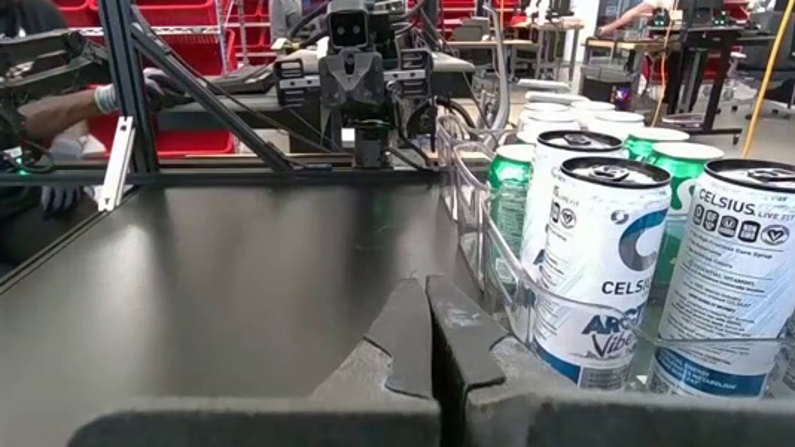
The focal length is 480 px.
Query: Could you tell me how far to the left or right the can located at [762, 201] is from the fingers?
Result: Right by 0.168 m.
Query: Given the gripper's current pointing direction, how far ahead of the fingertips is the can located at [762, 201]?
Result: Roughly 0.107 m.
